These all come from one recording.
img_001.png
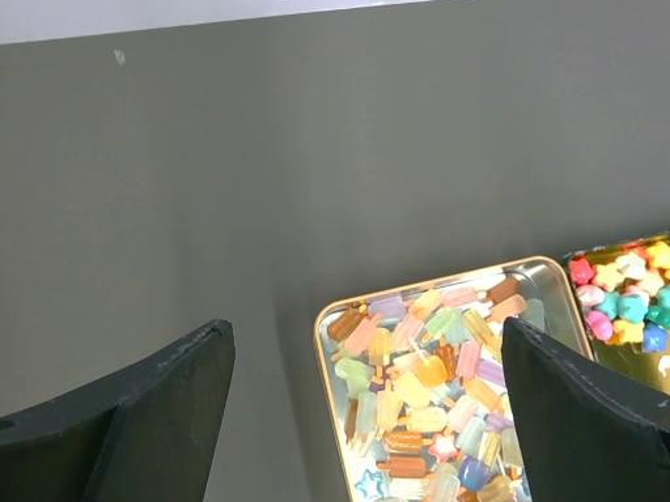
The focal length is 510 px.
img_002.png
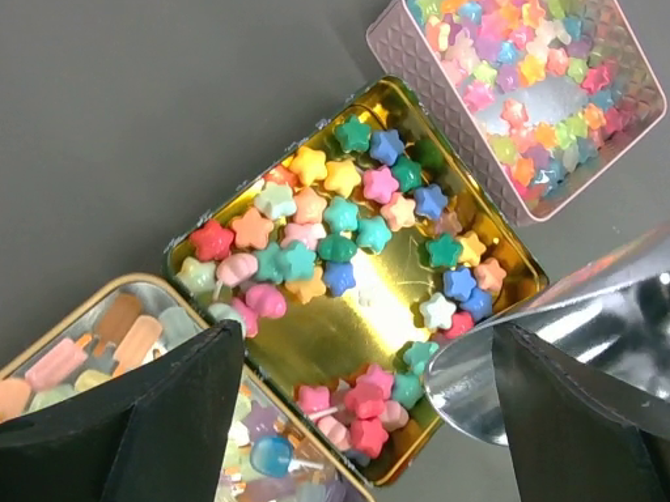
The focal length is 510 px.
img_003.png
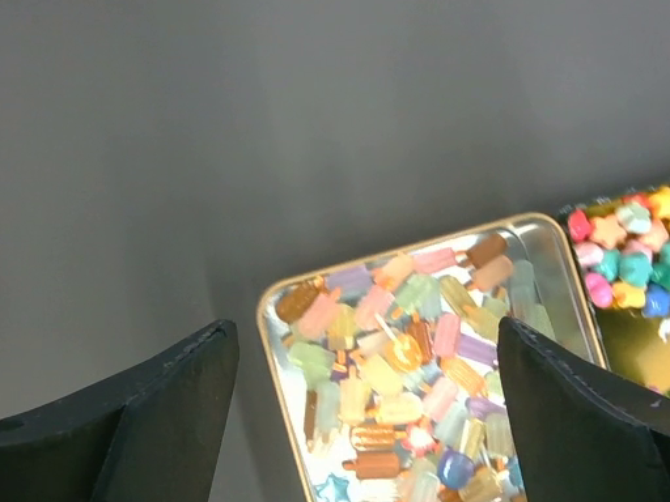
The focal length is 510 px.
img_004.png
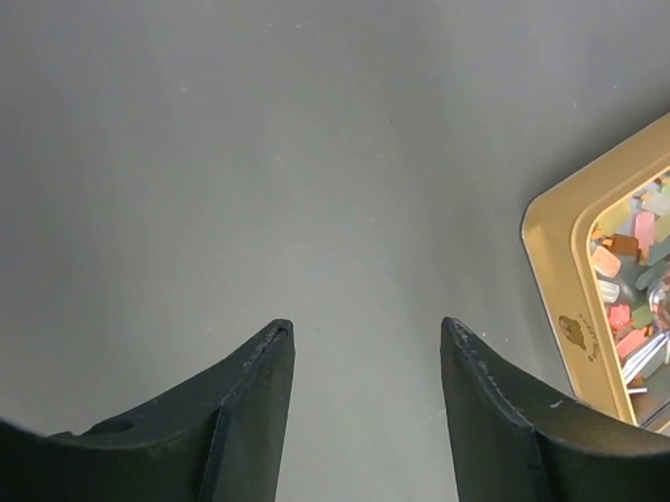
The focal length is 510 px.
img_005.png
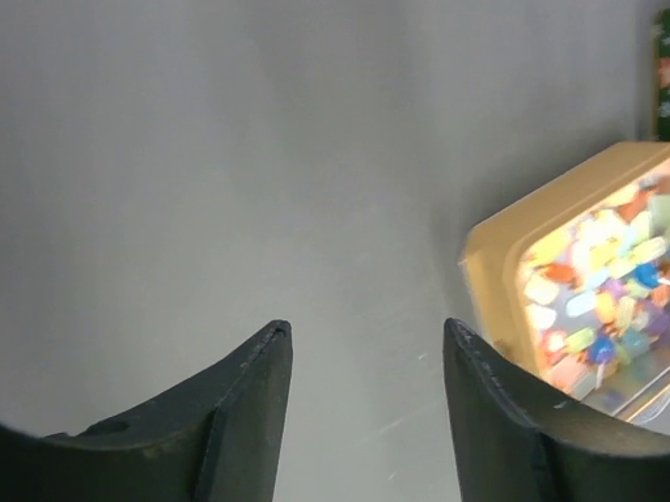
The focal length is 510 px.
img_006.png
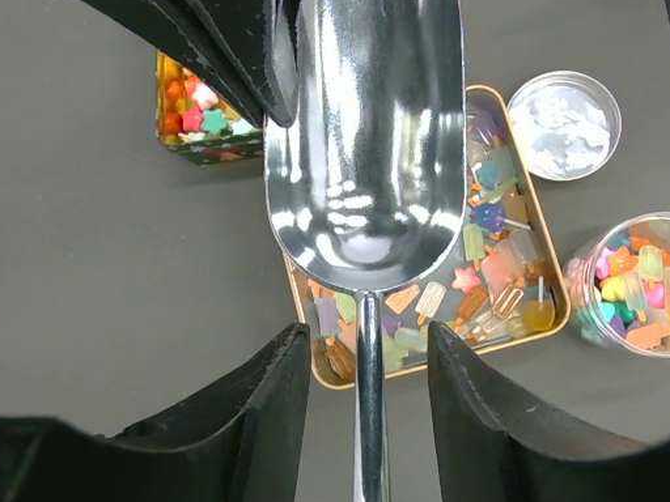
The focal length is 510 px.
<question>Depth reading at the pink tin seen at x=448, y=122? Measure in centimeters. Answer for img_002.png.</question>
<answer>about 32.9 centimetres</answer>
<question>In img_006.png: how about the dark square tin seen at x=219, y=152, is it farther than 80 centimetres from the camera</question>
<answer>no</answer>
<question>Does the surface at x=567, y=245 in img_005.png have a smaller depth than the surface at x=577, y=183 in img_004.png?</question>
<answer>no</answer>
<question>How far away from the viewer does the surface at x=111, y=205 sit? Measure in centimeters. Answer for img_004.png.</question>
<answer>about 24.7 centimetres</answer>
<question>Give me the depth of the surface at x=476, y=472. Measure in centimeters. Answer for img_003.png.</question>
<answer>about 31.1 centimetres</answer>
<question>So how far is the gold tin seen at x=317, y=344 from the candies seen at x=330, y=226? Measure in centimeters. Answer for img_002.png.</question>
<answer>about 7.1 centimetres</answer>
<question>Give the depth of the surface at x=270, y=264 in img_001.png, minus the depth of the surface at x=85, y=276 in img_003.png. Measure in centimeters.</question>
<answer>9.1 centimetres</answer>
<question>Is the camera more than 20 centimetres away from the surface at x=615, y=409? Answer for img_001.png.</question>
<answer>no</answer>
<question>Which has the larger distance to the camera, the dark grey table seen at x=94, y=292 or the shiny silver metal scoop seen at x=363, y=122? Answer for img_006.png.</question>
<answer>the dark grey table</answer>
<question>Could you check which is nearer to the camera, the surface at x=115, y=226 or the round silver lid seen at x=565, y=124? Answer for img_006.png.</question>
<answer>the round silver lid seen at x=565, y=124</answer>
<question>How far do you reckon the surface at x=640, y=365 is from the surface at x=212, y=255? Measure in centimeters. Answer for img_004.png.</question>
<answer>about 33.3 centimetres</answer>
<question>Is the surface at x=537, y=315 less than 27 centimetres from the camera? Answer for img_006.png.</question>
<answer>no</answer>
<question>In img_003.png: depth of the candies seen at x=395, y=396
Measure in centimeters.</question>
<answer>about 31.4 centimetres</answer>
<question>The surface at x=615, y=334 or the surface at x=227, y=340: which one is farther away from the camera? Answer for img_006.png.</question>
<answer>the surface at x=227, y=340</answer>
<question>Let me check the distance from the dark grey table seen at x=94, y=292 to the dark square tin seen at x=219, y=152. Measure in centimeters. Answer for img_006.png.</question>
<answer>about 17.5 centimetres</answer>
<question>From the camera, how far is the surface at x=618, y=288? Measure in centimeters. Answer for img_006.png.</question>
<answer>about 34.7 centimetres</answer>
